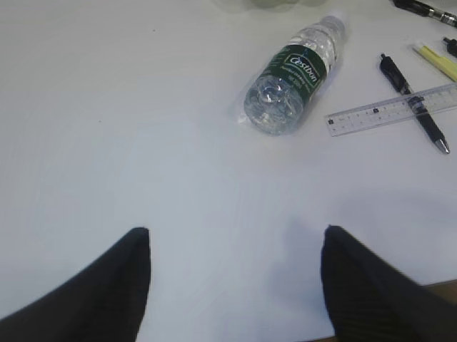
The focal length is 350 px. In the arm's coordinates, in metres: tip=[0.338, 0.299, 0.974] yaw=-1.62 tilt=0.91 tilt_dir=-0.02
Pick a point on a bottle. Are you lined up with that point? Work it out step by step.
Bottle: at (293, 75)
Where the gripper would land if it went straight down: (240, 323)
Error right in the picture ~ 0.055 m
Error up in the picture ~ 0.224 m
Picture right, in the arm's axes = (cos(yaw), sin(yaw)) = (cos(-1.62), sin(-1.62)) = (-0.049, -0.999)
Picture up, in the arm's axes = (-sin(yaw), cos(yaw)) = (0.999, -0.049)
Move = error right * picture right + error up * picture up = 0.055 * (-0.049, -0.999) + 0.224 * (0.999, -0.049) = (0.221, -0.066) m
Target = tip + move = (0.338, 0.299) + (0.221, -0.066) = (0.559, 0.233) m
Distance to move = sqrt(0.221**2 + (-0.066)**2) = 0.231 m
Lined up (within 0.02 m)? 0.231 >= 0.02, so no
